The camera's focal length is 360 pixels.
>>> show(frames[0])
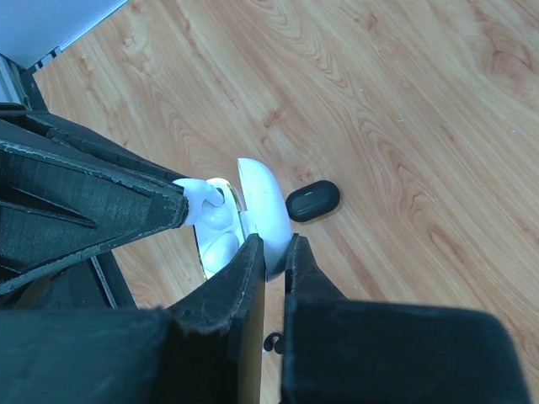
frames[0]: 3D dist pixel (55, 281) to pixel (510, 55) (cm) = 66.0
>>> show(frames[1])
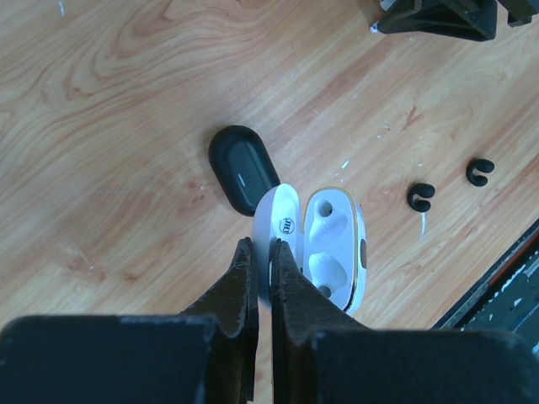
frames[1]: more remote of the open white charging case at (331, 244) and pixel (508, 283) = pixel (508, 283)
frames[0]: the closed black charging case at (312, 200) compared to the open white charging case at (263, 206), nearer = open white charging case
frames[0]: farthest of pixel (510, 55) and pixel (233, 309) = pixel (510, 55)
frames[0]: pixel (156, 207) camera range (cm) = 13.4
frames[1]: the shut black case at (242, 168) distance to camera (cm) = 24.6
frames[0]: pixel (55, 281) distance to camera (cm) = 51.3
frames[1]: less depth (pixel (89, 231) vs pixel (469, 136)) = pixel (89, 231)
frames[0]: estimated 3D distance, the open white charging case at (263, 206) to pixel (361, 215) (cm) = 30.7
